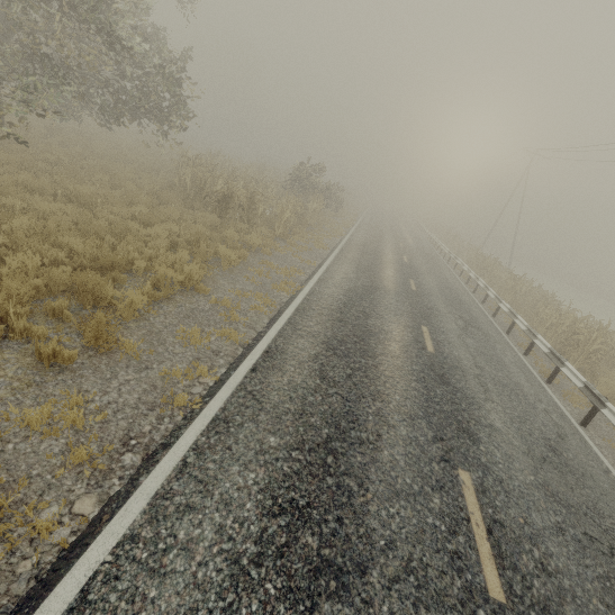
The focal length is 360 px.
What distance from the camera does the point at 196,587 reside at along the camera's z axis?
296cm

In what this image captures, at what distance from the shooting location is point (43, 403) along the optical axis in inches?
166

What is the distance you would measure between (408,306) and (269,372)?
7.42m

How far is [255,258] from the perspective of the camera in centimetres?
1200

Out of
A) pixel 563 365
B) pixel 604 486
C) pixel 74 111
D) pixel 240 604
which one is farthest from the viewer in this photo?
pixel 74 111

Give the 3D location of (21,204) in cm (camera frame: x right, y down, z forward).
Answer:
(-706, -257, 882)

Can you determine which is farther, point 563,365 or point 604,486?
point 563,365

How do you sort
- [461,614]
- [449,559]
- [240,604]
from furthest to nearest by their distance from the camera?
[449,559], [461,614], [240,604]

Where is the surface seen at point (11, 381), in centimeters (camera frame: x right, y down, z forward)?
(-353, 88, 433)

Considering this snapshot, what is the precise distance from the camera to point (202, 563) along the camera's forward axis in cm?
313

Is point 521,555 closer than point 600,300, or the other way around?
point 521,555

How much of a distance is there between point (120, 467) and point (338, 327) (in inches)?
221

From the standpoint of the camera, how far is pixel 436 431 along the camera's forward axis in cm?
603

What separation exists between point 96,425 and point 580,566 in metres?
6.08

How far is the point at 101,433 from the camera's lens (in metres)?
4.14

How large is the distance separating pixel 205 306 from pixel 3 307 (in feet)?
11.0

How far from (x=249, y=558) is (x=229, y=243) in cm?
971

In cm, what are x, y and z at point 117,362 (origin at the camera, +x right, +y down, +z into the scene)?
(-275, 79, 525)

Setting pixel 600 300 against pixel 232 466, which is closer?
pixel 232 466

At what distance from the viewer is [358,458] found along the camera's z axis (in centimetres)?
484

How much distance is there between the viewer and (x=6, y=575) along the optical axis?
9.13 ft
